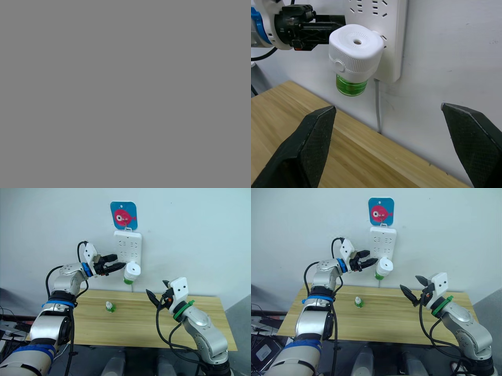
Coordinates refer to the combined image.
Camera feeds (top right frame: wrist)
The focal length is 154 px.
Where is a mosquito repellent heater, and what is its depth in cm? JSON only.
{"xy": [355, 49], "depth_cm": 14.0}
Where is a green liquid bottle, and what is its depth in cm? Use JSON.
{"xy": [351, 84], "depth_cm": 17.1}
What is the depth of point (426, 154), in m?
0.329
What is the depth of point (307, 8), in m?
0.212
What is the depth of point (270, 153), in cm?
35.1
